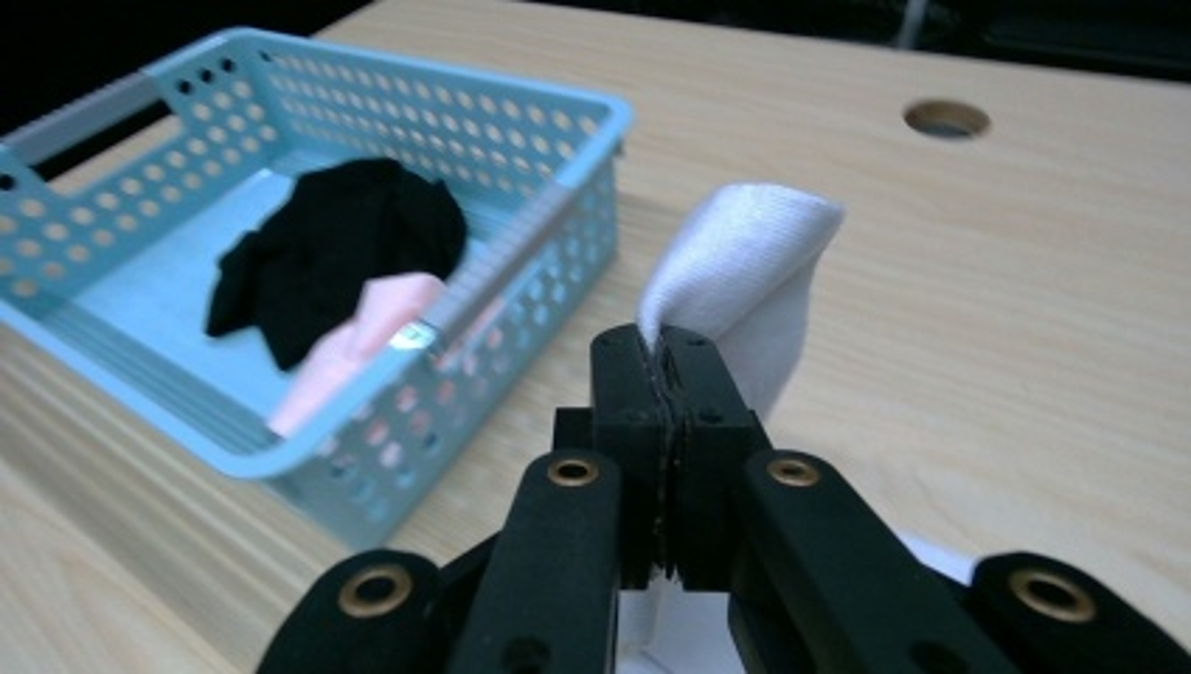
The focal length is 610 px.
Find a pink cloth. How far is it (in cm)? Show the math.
Position in the image: (400, 296)
Opposite edges: (272, 413), (421, 273)
Size in the image = sqrt((421 - 272)**2 + (413 - 273)**2) = 204 px
True size ~ 8.9 cm
Distance from the camera = focal length * true size / size in the image = 610 * 8.9 / 204 = 26.6 cm
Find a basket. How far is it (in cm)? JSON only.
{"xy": [279, 105], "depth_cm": 40.4}
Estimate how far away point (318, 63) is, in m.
0.35
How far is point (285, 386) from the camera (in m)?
0.29
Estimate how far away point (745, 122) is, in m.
0.40
